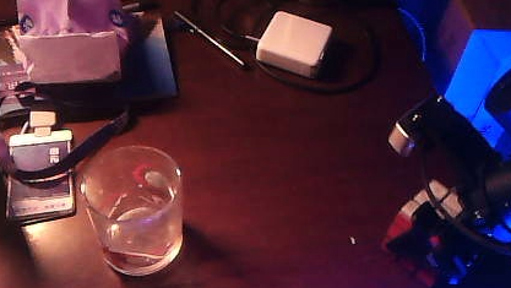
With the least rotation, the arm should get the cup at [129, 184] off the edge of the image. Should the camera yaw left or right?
Right.
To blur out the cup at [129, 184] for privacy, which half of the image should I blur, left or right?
Left.
